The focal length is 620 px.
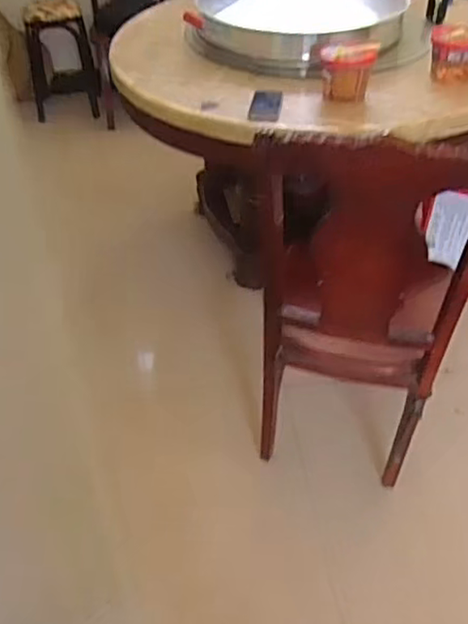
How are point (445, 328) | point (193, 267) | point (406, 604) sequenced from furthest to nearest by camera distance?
point (193, 267), point (406, 604), point (445, 328)

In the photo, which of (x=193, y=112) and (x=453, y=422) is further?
(x=453, y=422)

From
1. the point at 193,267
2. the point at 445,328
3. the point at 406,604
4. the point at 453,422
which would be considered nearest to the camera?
the point at 445,328

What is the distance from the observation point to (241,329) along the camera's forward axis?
2099 millimetres

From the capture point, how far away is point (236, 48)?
73.63 inches

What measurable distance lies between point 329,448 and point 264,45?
115.7 cm

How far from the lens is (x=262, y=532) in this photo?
5.470 ft

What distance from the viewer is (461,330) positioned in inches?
81.15

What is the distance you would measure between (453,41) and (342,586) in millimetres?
1464

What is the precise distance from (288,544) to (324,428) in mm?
336

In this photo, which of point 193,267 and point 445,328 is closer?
point 445,328

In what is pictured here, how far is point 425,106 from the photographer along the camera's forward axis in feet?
5.692

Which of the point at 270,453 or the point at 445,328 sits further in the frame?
the point at 270,453

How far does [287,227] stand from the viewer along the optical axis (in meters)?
1.249

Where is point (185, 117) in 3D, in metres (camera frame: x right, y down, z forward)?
(-0.131, -0.512, 1.682)

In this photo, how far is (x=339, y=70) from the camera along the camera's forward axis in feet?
5.224

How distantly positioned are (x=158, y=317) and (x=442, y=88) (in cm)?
104.2

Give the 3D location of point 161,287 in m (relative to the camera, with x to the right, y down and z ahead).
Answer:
(-0.245, -0.080, 2.092)

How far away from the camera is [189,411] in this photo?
1.731m

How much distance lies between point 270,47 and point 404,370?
3.334 ft

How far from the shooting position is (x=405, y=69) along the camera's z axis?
6.171ft

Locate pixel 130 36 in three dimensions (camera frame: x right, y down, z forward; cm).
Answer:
(-31.3, -83.0, 193.2)

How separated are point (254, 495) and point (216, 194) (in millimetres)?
1151
